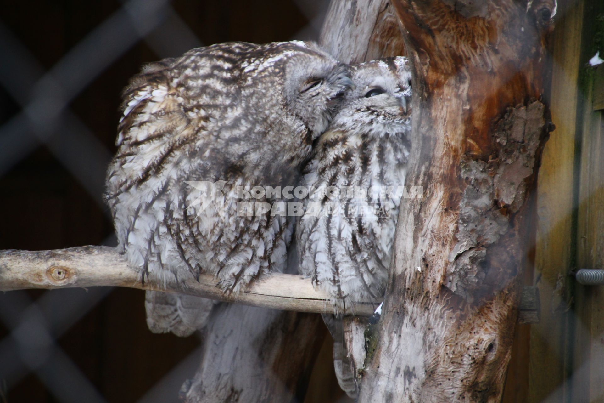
Operator: How far from the camera would you say the point at (510, 57) is? Round it.
Robot: 61 cm.
Operator: If I'm looking through this camera, how far away is the smaller owl seen at (356, 194)? Round it.
Robot: 79 cm.
Operator: What distance separates the point at (240, 192) from the camera? Round it.
Robot: 81 cm.
Operator: How far away does the point at (309, 206) sit from the point where this was shot? Round it.
Robot: 82 cm.
Operator: How far away does the point at (187, 302) sit from the point where this was shot? Round it.
Robot: 99 cm.
